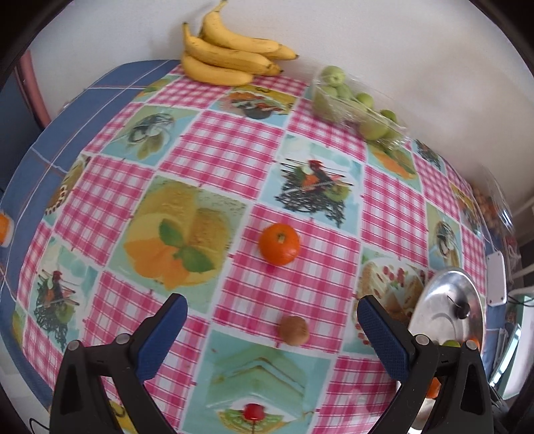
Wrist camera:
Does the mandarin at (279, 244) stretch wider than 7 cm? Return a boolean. False
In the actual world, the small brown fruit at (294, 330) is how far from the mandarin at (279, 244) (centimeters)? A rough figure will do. Straight line: 7 cm.
